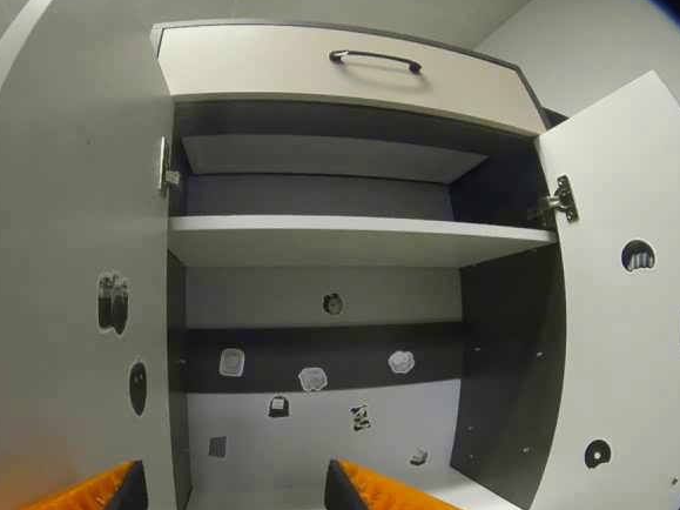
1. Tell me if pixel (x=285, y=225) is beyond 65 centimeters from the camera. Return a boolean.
false
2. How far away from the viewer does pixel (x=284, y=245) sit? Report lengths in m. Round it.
That's 0.43 meters.
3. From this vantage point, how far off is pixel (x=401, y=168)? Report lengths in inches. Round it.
About 23 inches from the camera.
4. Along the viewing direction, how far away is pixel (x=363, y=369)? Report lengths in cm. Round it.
Somewhere near 57 centimeters.
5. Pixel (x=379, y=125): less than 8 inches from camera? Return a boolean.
false
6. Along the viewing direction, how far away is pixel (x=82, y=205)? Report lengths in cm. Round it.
14 centimeters or so.
